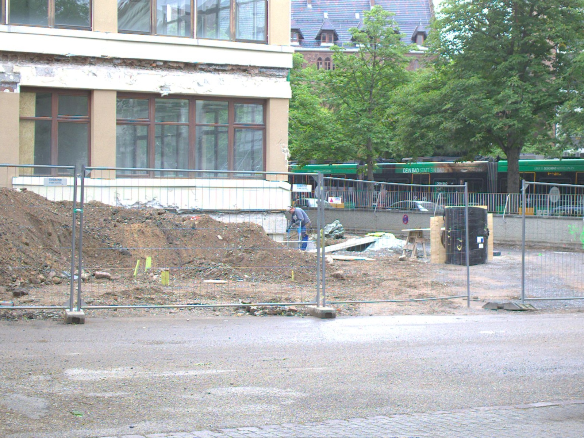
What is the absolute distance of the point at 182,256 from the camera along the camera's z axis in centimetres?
2579

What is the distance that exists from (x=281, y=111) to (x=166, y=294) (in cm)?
2043

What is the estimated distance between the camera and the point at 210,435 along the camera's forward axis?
8.38 meters

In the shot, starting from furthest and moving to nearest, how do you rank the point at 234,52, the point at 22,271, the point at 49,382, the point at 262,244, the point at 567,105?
the point at 567,105, the point at 234,52, the point at 262,244, the point at 22,271, the point at 49,382

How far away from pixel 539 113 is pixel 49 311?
107 feet

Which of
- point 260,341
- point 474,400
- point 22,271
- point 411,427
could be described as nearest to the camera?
point 411,427

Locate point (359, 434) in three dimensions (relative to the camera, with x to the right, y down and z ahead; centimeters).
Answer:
(46, 146, 855)

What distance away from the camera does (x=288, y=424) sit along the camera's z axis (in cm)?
886

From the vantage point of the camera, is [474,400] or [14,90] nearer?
[474,400]

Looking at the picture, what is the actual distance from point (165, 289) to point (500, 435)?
484 inches

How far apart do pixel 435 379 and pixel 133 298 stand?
837cm

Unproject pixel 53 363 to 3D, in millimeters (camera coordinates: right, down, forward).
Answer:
(-2312, 1394, 12127)

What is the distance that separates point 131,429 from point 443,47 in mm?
45176

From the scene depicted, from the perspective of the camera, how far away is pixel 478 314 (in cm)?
1844

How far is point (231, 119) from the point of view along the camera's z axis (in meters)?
38.6

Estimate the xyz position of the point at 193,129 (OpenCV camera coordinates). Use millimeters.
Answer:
(-3009, -2723, 38051)

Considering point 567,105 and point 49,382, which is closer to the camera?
point 49,382

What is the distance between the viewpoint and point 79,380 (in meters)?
10.9

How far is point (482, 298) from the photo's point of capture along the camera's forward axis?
21990 mm

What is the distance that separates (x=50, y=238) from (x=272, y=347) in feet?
37.9

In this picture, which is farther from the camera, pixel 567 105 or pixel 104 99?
pixel 567 105

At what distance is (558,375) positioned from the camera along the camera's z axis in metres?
11.8

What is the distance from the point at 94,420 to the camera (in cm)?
891
